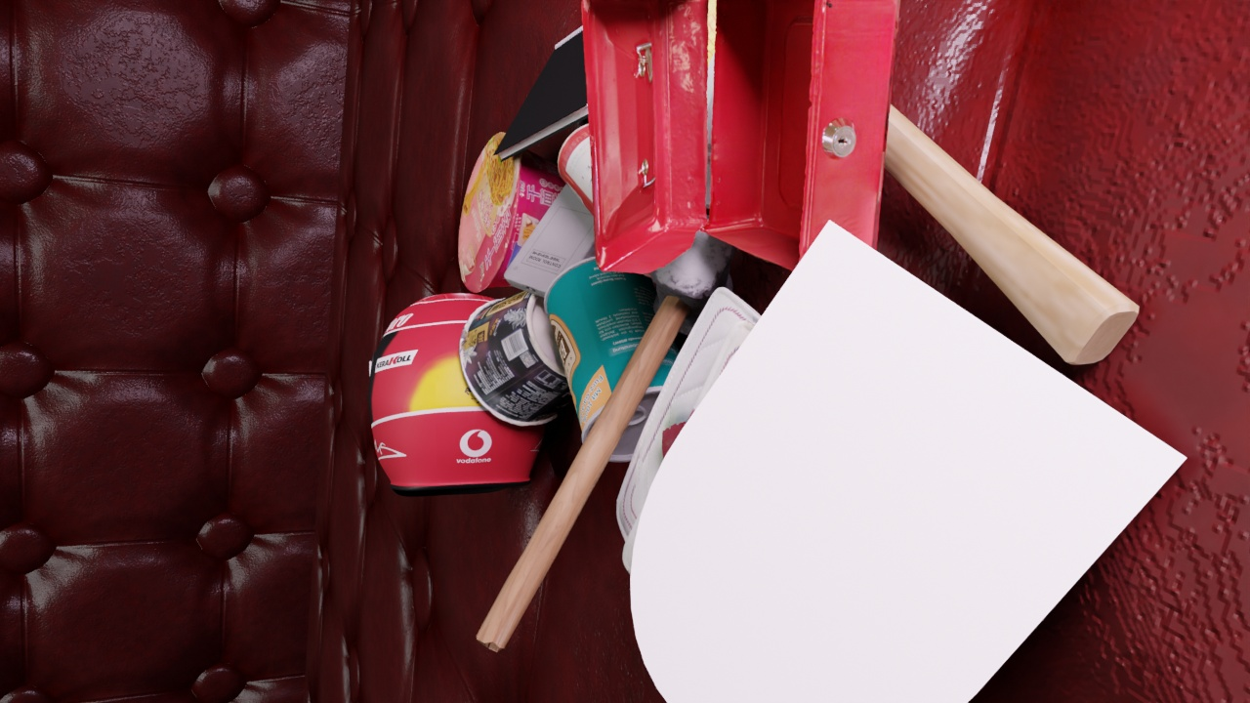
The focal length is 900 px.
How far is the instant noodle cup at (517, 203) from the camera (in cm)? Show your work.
Opposite edges: (543, 160), (469, 291)
Physical size across the view ≈ 16.9 cm
Apparent size = √((543 - 469)² + (291 - 160)²) = 150 px
Depth = focal length · physical size / apparent size = 900 · 16.9 / 150 = 101.4 cm
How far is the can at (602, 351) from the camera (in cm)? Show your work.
Opposite edges: (575, 264), (629, 460)
Physical size across the view ≈ 17.0 cm
Apparent size = √((629 - 575)² + (460 - 264)²) = 203 px
Depth = focal length · physical size / apparent size = 900 · 17.0 / 203 = 75.4 cm
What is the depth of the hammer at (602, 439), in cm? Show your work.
Opposite edges: (715, 238), (478, 635)
Physical size across the view ≈ 32.1 cm
Apparent size = √((715 - 478)² + (635 - 238)²) = 462 px
Depth = focal length · physical size / apparent size = 900 · 32.1 / 462 = 62.5 cm
